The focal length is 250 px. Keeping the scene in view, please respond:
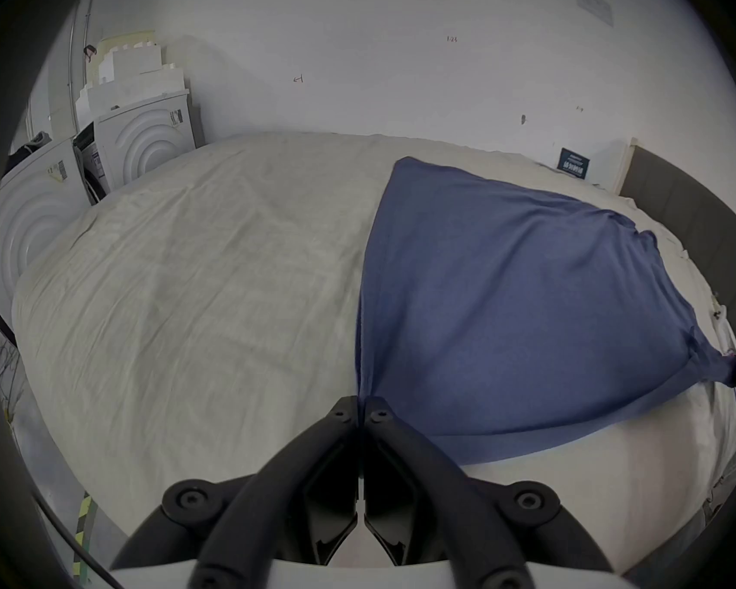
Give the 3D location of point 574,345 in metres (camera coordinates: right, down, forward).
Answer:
(0.179, 0.044, 0.161)

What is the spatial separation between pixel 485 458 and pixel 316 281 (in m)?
0.187

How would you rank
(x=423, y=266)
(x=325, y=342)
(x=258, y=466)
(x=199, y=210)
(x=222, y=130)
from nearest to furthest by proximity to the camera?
(x=258, y=466) → (x=325, y=342) → (x=423, y=266) → (x=199, y=210) → (x=222, y=130)

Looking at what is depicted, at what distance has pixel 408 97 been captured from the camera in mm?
781

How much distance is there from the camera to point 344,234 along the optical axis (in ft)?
0.867

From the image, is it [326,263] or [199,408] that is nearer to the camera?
[199,408]

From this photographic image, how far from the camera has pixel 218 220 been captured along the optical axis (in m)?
0.291

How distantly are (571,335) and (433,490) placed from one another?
20.0 cm

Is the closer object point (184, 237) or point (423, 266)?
point (423, 266)

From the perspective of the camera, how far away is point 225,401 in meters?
0.133

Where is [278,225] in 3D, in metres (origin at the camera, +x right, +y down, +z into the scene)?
(-0.108, -0.084, 0.277)

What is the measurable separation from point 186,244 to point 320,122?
3.188ft

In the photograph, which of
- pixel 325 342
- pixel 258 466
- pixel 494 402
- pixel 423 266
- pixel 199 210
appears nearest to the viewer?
pixel 258 466

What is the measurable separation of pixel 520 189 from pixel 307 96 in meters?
1.007

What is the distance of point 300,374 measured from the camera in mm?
153

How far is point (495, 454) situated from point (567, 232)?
315 mm

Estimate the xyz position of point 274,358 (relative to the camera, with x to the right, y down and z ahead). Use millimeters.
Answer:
(-65, 45, 159)

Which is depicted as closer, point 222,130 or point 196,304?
point 196,304

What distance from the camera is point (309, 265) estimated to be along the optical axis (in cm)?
22.7

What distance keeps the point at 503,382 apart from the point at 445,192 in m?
0.252

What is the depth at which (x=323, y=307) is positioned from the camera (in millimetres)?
193

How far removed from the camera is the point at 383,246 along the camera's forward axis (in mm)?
225

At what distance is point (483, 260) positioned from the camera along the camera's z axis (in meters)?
0.217
